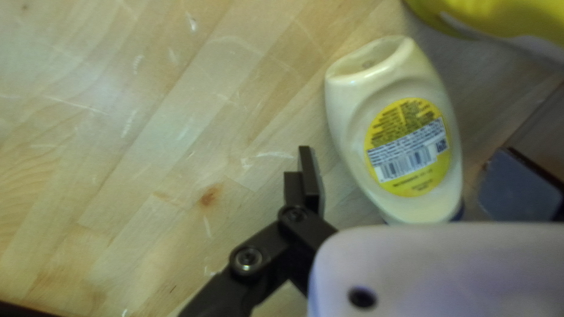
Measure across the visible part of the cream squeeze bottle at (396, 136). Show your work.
Physical size ~ 5.9 cm
Endpoints: (344, 159), (453, 112)
Size in the image = sqrt((453 - 344)**2 + (159 - 112)**2) = 119 px
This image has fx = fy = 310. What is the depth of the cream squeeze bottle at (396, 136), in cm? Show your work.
Depth = focal length * physical size / size in the image = 310 * 5.9 / 119 = 15.4 cm
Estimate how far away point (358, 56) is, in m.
0.16
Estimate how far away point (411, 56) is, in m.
0.14
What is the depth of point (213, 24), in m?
0.15
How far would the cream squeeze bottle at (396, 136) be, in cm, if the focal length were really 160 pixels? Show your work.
Depth = focal length * physical size / size in the image = 160 * 5.9 / 119 = 7.9 cm
